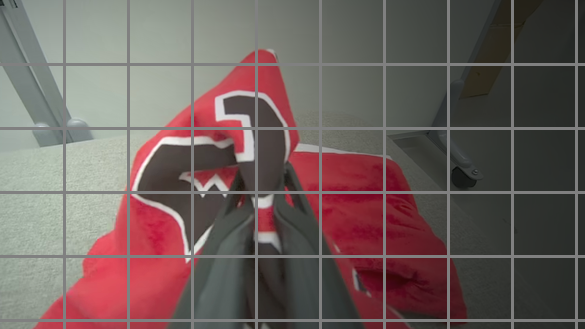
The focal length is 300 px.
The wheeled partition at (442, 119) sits ninety-three centimetres from the camera.
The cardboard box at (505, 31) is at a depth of one hundred twenty-one centimetres.
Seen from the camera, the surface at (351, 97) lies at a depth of seventy-nine centimetres.
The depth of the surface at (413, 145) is one hundred seven centimetres.
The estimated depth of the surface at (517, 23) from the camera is one hundred twenty-one centimetres.
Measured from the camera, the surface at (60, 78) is fifty-two centimetres away.
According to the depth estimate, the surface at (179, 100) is sixty-four centimetres from the camera.
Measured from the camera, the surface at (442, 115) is ninety-three centimetres away.
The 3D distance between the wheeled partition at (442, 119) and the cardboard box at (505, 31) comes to sixty centimetres.
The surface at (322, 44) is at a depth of sixty-six centimetres.
